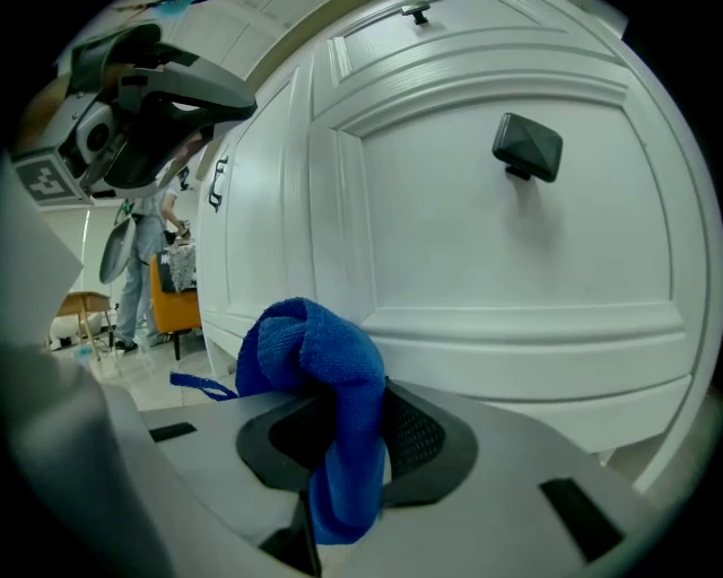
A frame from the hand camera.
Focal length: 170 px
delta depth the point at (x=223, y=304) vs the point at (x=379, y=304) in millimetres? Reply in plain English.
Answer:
Along the optical axis, the point at (x=223, y=304) is offset behind the point at (x=379, y=304) by 189 mm.
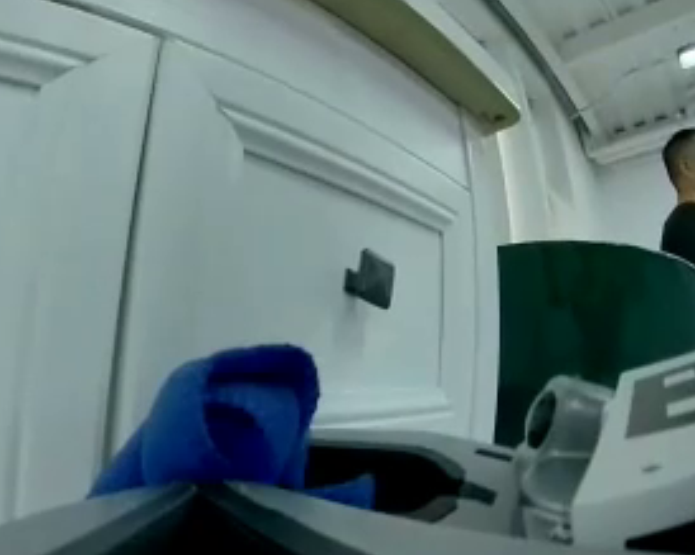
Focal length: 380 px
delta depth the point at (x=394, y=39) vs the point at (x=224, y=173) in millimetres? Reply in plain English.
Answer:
Along the optical axis, the point at (x=394, y=39) is offset behind the point at (x=224, y=173) by 130 mm.
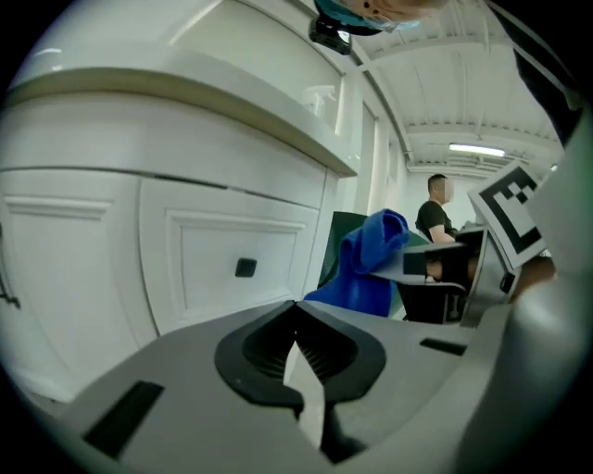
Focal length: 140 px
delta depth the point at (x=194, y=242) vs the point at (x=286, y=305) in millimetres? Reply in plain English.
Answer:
Along the optical axis, the point at (x=194, y=242) is offset behind the point at (x=286, y=305) by 61 mm.
